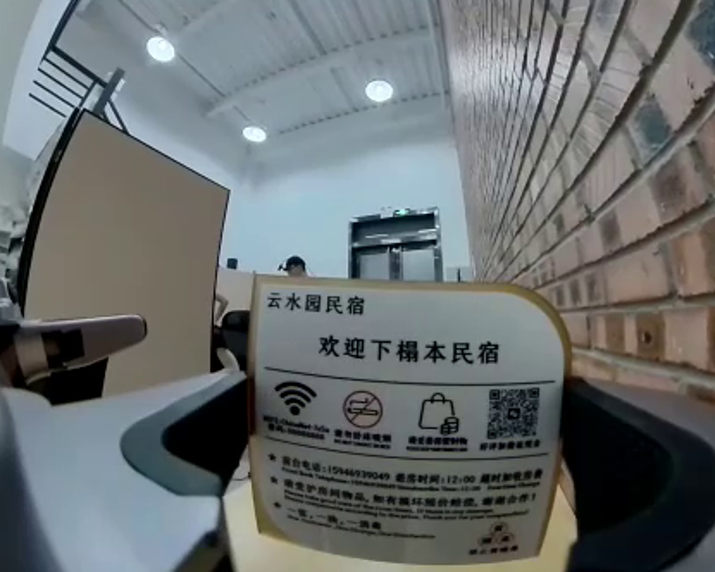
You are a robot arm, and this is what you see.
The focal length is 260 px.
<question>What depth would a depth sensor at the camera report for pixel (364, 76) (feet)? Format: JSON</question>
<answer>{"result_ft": 14.2}</answer>
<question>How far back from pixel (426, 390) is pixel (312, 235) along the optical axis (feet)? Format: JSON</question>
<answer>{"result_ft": 17.9}</answer>
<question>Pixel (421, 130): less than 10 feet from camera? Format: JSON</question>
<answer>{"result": false}</answer>
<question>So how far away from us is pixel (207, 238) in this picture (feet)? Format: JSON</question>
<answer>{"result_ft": 4.4}</answer>
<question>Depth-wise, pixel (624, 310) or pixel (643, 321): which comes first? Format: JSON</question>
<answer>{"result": "pixel (643, 321)"}</answer>
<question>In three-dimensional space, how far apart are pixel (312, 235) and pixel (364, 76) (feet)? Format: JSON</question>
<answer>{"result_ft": 11.5}</answer>
